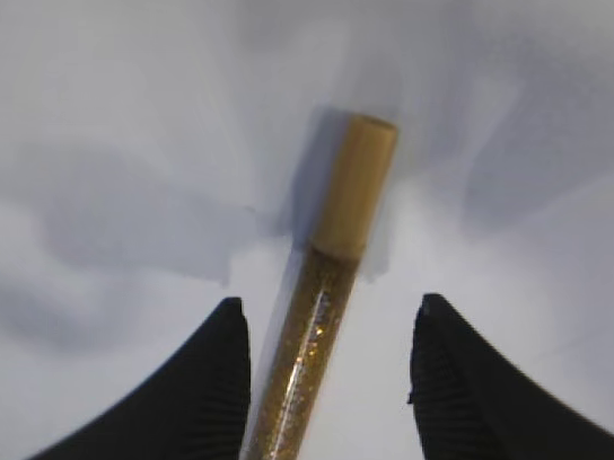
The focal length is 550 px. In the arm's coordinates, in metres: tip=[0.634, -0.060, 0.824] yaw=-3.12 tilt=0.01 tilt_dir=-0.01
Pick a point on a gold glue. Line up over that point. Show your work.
Gold glue: pixel (321, 330)
Going straight down, the gripper lands at: (327, 271)
Gap right in the picture ≈ -0.001 m
Gap up in the picture ≈ -0.017 m
Picture right, in the arm's axes = (cos(yaw), sin(yaw)) = (cos(-3.12), sin(-3.12)) = (-1.000, -0.022)
Picture up, in the arm's axes = (-sin(yaw), cos(yaw)) = (0.022, -1.000)
Move = gap right * picture right + gap up * picture up = -0.001 * (-1.000, -0.022) + (-0.017) * (0.022, -1.000) = (0.001, 0.017) m
Target = tip + move = (0.634, -0.060) + (0.001, 0.017) = (0.635, -0.043) m
Length of the move = sqrt(0.001^2 + 0.017^2) = 0.017 m
Lined up to begin with (within 0.02 m)? 0.017 < 0.02, so yes
